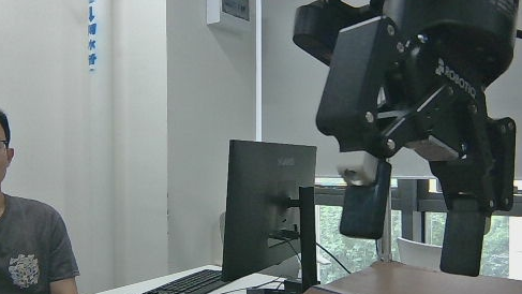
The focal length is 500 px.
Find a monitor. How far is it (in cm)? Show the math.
Position in the image: (269, 174)
Endpoints: (269, 266), (277, 143)
Apparent size = sqrt((277 - 269)**2 + (266 - 143)**2) = 123 px
True size ~ 31.8 cm
Distance = focal length * true size / apparent size = 500 * 31.8 / 123 = 129.3 cm
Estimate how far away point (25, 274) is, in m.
1.376
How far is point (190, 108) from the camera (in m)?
2.594
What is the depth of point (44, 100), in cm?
255.2
